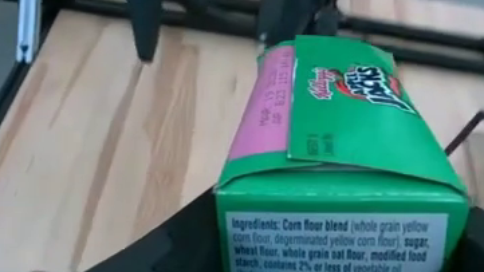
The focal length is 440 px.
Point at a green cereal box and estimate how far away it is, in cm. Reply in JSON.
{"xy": [335, 211], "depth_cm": 7.3}
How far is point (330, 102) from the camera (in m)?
0.096
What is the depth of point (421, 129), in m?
0.092
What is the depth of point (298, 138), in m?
0.082
